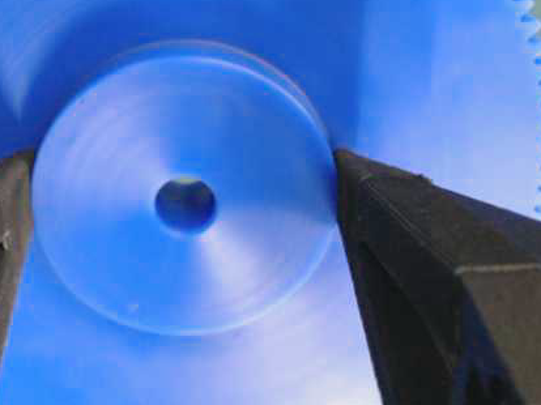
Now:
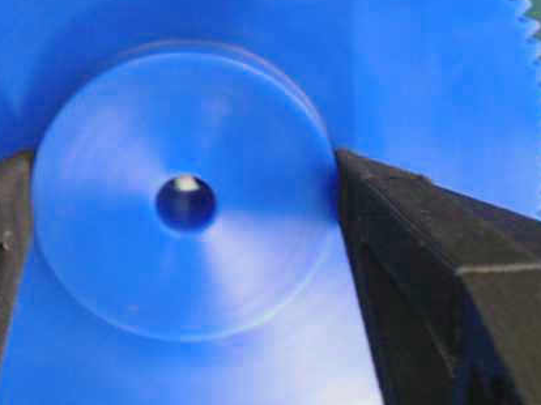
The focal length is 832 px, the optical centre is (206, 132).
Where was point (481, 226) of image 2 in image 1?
on the gripper
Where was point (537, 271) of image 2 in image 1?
on the gripper
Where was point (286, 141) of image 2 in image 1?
moved
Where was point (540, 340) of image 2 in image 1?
on the gripper
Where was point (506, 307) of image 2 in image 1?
on the gripper
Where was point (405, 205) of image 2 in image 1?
on the gripper
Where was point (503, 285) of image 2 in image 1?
on the gripper
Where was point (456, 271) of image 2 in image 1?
on the gripper
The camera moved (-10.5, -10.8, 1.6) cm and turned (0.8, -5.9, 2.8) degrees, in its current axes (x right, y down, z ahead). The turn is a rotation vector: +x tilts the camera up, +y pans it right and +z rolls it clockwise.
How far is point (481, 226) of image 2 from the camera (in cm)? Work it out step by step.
Same point in image 1: it moves with the camera, so can't triangulate
Estimated depth ≈ 11.3 cm
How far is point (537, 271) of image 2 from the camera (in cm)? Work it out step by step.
Same point in image 1: it moves with the camera, so can't triangulate
Estimated depth ≈ 9.8 cm
